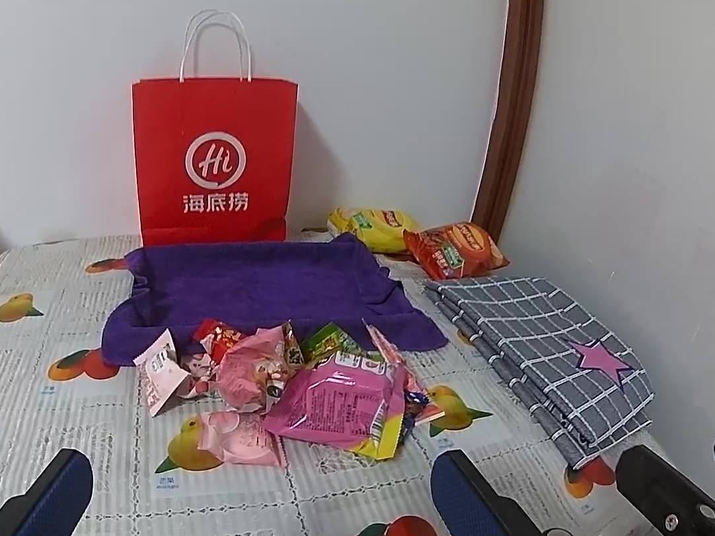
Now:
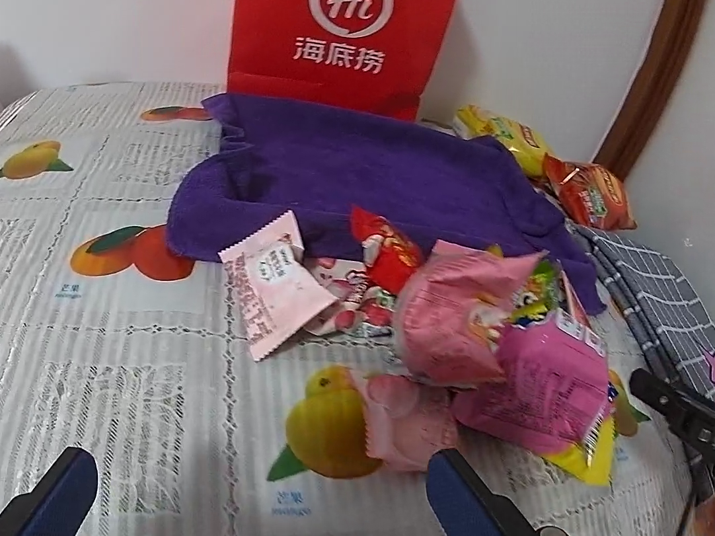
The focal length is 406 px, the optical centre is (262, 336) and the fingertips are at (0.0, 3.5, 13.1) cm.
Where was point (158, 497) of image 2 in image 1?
[97, 485]
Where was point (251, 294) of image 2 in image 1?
[148, 380]
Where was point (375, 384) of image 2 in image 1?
[212, 417]
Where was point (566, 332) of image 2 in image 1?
[343, 364]
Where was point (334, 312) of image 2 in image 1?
[194, 384]
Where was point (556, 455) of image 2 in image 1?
[356, 447]
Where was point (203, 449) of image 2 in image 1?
[122, 461]
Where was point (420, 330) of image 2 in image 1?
[222, 380]
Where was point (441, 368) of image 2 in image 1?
[238, 400]
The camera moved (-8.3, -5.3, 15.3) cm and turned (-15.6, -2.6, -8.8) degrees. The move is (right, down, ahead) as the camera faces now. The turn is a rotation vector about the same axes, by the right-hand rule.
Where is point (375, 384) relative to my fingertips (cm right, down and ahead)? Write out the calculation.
Match in image 1: (212, 417)
Lens distortion: small
Without the rotation = (212, 417) rotated by (15.6, 2.6, 8.8) degrees = (228, 299)
Shift in x = 228 - 375 = -147 px
Pixels from centre = 228 - 262 = -34 px
Depth = (focal length * move right - pixels from centre * move ahead) / shift = (406 * (-8.3) - (-34) * 15.3) / (-147) = (-3369.8 - (-520.2)) / (-147) = -2849.6 / (-147) = 19.4 cm
Right of the camera ~ 5.6 cm
Down from the camera ~ 2.4 cm
Offset = (right, down, depth) - fingertips = (5.6, 2.4, 19.4) - (0.0, 3.5, 13.1) = (5.6, -1.1, 6.3) cm
Between the fingers? no
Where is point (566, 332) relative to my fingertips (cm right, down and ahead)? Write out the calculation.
Match in image 1: (343, 364)
Lens distortion: too large to triangulate
Estimated depth ~ 17.9 cm
Right of the camera ~ 16.9 cm
Down from the camera ~ -0.3 cm
Offset = (right, down, depth) - fingertips = (16.9, -0.3, 17.9) - (0.0, 3.5, 13.1) = (16.9, -3.8, 4.8) cm
Between the fingers? no
